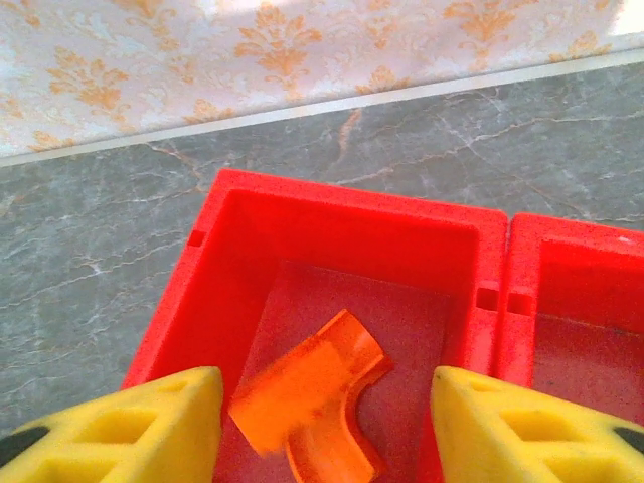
What is the depth value of pixel (462, 291)? Round it.
Answer:
6 in
Ranking pixel (345, 245) and pixel (178, 247) by distance from the camera, which comes out farther?
Answer:
Pixel (178, 247)
Give me the range from the camera to pixel (395, 370). Round it.
Answer:
8 in
Estimate depth: pixel (66, 170). Round it.
Answer:
12 in
